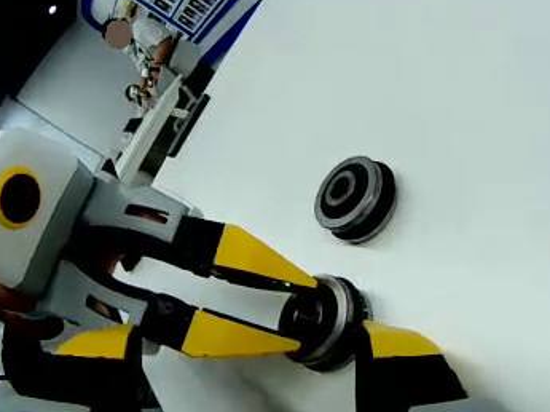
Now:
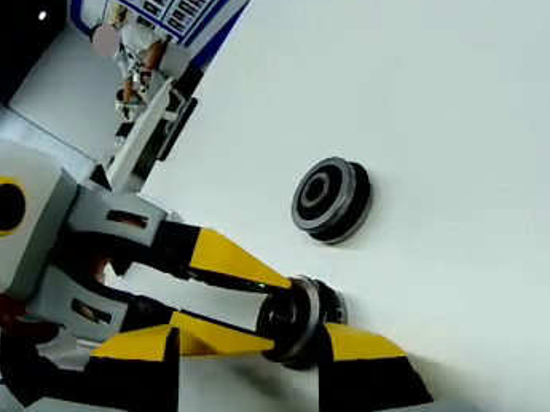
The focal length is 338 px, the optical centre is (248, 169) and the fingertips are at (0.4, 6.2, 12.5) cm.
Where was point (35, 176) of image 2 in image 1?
[51, 167]
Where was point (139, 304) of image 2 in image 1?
[159, 302]
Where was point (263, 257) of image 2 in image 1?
[289, 256]
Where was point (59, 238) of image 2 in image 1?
[74, 232]
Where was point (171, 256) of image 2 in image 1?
[192, 253]
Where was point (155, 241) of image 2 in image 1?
[176, 238]
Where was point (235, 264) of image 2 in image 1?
[260, 262]
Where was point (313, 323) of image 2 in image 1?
[341, 323]
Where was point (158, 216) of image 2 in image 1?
[179, 211]
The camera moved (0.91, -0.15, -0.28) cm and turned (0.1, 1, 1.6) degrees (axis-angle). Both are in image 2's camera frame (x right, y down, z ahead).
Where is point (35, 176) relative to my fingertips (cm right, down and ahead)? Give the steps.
In image 1: (51, 167)
Lens distortion: too large to triangulate
Depth by eye ≈ 14.0 cm
Right of the camera ≈ -10.3 cm
Down from the camera ≈ 0.3 cm
From the fingertips = (right, down, depth) - fingertips = (-10.3, 0.3, 14.0) - (0.4, 6.2, 12.5) = (-10.7, -5.9, 1.5) cm
Between the fingers? no
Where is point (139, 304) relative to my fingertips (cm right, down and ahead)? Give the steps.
In image 1: (159, 302)
Lens distortion: too large to triangulate
Depth by eye ≈ 13.9 cm
Right of the camera ≈ -4.9 cm
Down from the camera ≈ 6.1 cm
From the fingertips = (right, down, depth) - fingertips = (-4.9, 6.1, 13.9) - (0.4, 6.2, 12.5) = (-5.3, -0.1, 1.4) cm
Between the fingers? no
